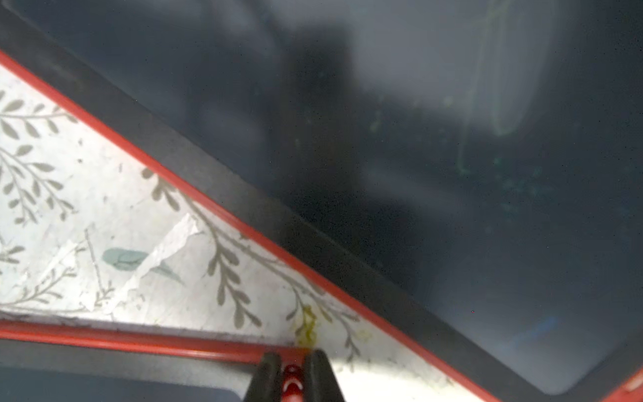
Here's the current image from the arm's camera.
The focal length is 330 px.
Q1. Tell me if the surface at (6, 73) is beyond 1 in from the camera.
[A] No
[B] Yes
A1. [B]

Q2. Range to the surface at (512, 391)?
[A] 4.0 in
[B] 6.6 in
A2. [A]

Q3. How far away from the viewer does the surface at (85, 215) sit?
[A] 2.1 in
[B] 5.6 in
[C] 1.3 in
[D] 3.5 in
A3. [D]

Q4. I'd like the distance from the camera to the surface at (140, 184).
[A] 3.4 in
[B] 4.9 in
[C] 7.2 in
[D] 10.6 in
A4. [A]

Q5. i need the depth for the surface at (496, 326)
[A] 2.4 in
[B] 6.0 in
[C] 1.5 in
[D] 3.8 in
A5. [D]

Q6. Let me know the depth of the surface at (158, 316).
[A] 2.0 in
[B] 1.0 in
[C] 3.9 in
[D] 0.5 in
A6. [C]

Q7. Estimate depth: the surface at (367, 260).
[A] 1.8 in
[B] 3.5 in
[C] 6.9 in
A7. [B]

